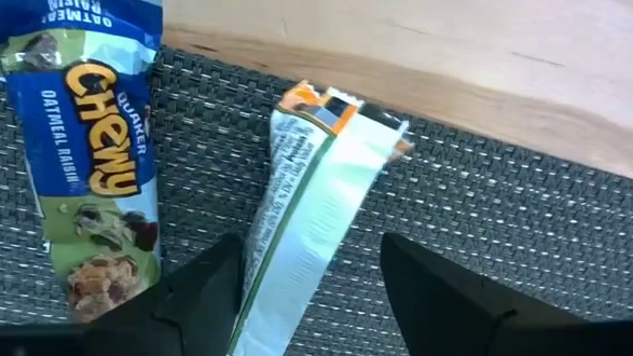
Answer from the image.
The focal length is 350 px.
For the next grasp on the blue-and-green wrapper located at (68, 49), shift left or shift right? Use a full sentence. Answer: In the photo, the blue-and-green wrapper located at (68, 49) is found to the left of the gripper.
